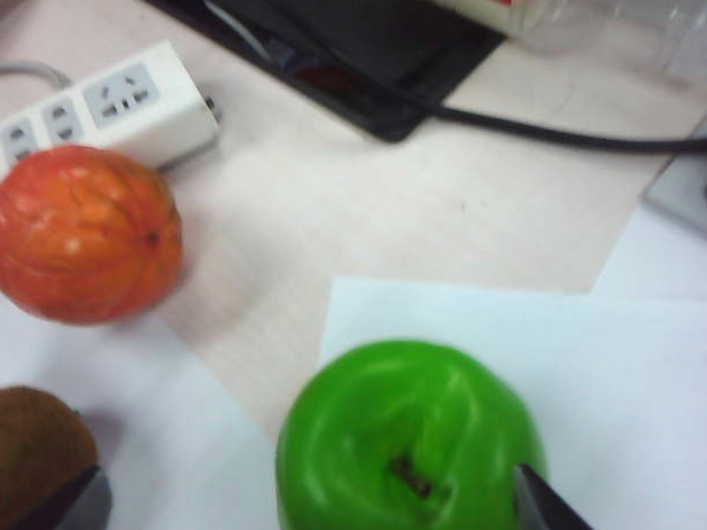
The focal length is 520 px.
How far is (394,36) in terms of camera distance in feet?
0.95

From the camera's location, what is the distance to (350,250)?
246 mm

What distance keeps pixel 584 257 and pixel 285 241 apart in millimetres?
137

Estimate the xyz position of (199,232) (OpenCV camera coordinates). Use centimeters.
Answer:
(-7.8, -1.6, 26.4)

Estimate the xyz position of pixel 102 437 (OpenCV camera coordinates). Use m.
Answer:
(-0.106, 0.073, 0.222)

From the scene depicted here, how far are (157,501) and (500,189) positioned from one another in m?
0.20

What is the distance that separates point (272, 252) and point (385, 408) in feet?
0.41

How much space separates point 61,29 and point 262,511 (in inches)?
13.39

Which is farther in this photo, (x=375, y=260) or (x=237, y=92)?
(x=237, y=92)

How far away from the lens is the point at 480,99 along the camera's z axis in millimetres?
277

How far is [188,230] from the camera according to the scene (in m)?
0.27

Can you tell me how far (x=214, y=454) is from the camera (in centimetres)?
21.2

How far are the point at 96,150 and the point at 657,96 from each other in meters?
0.26

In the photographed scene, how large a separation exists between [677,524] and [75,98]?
0.32 metres

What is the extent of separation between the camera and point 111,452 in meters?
0.22

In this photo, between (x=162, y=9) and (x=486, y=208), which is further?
(x=162, y=9)

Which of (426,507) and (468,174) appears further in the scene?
(468,174)

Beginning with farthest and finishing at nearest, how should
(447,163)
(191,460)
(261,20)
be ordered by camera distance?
(261,20)
(447,163)
(191,460)

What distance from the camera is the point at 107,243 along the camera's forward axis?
19.5cm

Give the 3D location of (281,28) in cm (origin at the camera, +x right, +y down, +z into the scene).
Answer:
(-4.2, -13.9, 30.8)

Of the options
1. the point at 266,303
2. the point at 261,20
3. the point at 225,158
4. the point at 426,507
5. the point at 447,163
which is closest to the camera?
the point at 426,507

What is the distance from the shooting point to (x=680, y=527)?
0.580ft

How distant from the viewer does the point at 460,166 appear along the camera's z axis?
0.26 meters
